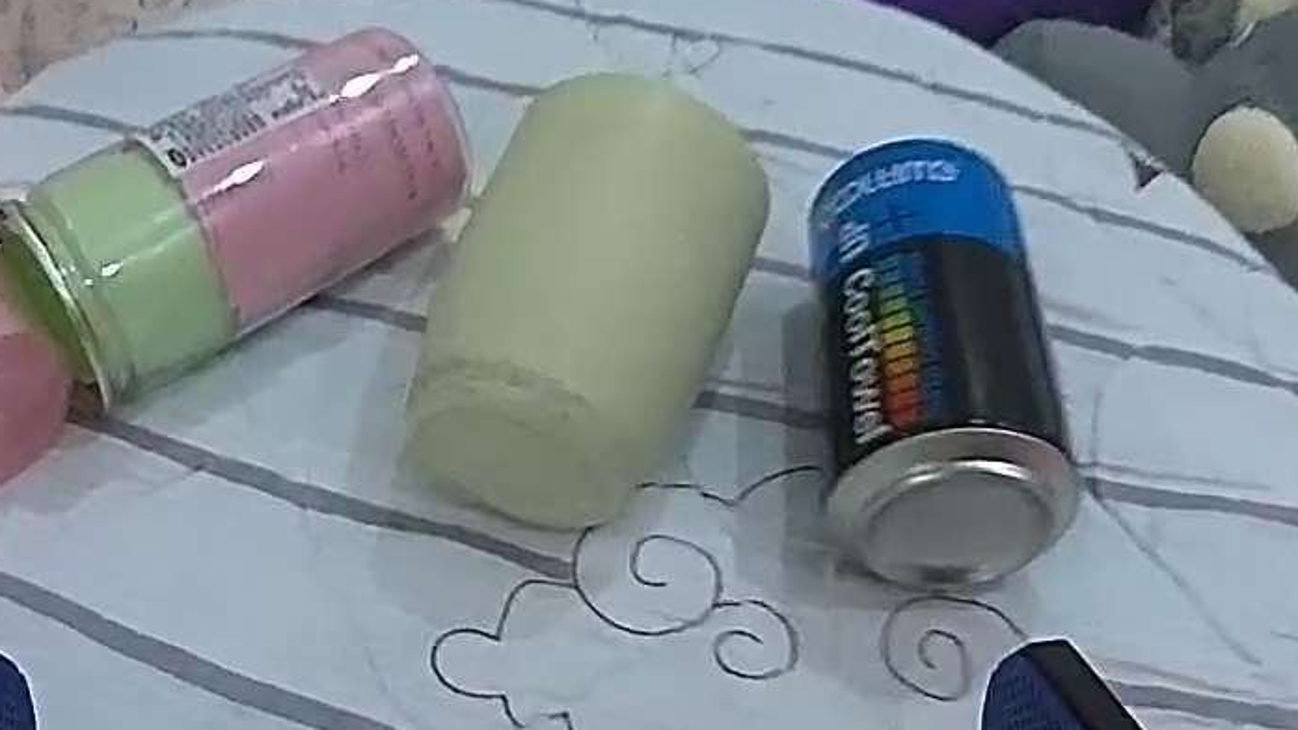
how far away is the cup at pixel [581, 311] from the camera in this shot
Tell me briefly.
26.5 cm or so.
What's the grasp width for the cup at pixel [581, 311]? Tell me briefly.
About 7.0 cm across.
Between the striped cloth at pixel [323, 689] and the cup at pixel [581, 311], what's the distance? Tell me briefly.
Just about 10.7 cm.
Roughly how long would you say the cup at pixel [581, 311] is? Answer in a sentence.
It comes to about 11.9 cm.
